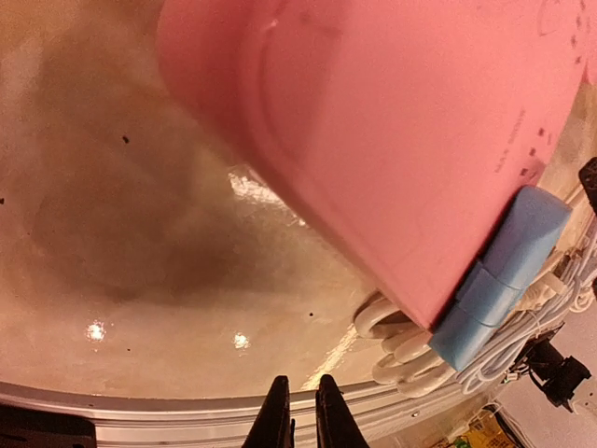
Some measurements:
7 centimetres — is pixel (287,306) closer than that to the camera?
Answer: No
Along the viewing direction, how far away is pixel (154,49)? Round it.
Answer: 6 centimetres
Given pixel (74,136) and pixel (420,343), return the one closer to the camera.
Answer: Pixel (74,136)
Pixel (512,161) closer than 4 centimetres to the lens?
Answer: No
